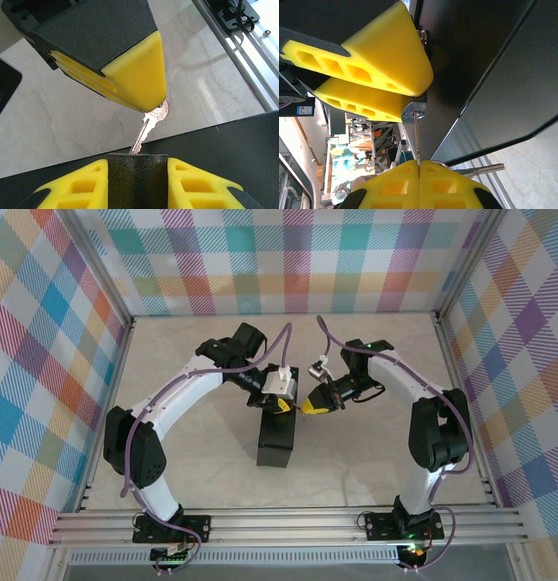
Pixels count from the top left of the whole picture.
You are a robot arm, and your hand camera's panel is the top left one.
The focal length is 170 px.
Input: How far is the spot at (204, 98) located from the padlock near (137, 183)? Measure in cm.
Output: 25.6 centimetres
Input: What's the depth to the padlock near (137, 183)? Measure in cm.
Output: 8.4 centimetres
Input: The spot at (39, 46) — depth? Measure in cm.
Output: 8.9 centimetres
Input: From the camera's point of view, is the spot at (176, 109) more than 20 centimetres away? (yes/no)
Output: yes
